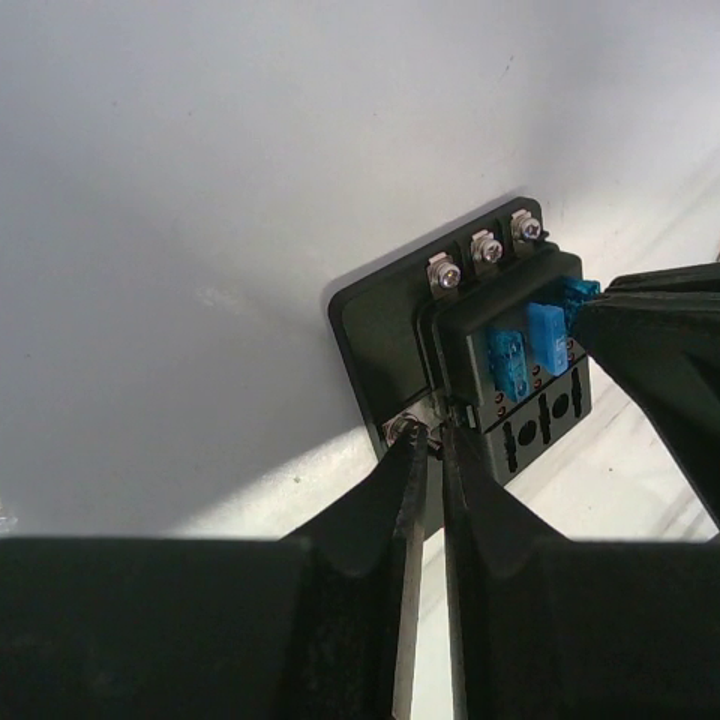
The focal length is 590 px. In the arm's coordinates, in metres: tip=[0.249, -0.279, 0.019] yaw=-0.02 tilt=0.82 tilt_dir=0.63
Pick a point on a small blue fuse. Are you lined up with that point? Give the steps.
Small blue fuse: pixel (504, 344)
Where the gripper would land, going straight down: (395, 424)
Error right in the picture ≈ 0.021 m
Error up in the picture ≈ 0.023 m
Picture right, in the arm's axes = (cos(yaw), sin(yaw)) = (cos(-0.02), sin(-0.02)) = (1.000, -0.020)
Picture up, in the arm's axes = (-sin(yaw), cos(yaw)) = (0.020, 1.000)
Move = error right × picture right + error up × picture up = 0.021 × (1.000, -0.020) + 0.023 × (0.020, 1.000) = (0.021, 0.023) m
Target = tip + move = (0.249, -0.279) + (0.021, 0.023) = (0.270, -0.256) m
Length of the move = √(0.021² + 0.023²) = 0.031 m
Lined up (within 0.02 m)? 0.031 ≥ 0.02, so no
